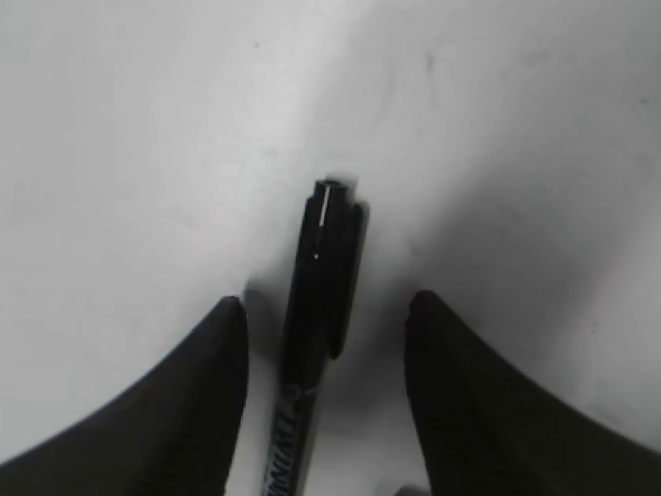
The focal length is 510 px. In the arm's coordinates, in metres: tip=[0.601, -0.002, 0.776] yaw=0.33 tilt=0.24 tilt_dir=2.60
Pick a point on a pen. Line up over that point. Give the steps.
Pen: at (328, 259)
Spot straight below the gripper: (327, 336)
Offset right in the image: about 0.002 m
Offset up in the image: about 0.024 m
Image right, in the arm's axes = (cos(yaw), sin(yaw)) = (cos(0.33), sin(0.33)) = (0.946, 0.324)
Image up, in the arm's axes = (-sin(yaw), cos(yaw)) = (-0.324, 0.946)
Move = offset right * image right + offset up * image up = 0.002 * (0.946, 0.324) + 0.024 * (-0.324, 0.946) = (-0.006, 0.023) m
New position = tip + move = (0.601, -0.002) + (-0.006, 0.023) = (0.595, 0.021) m
Length of the move = sqrt((-0.006)^2 + 0.023^2) = 0.024 m
Lined up before the move (within 0.02 m)? 0.024 >= 0.02, so no
